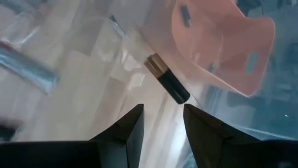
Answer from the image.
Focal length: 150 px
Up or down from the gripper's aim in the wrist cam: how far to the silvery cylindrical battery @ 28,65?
5mm up
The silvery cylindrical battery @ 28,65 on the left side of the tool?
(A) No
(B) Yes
(B) Yes
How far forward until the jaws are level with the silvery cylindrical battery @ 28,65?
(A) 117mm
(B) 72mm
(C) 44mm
(A) 117mm
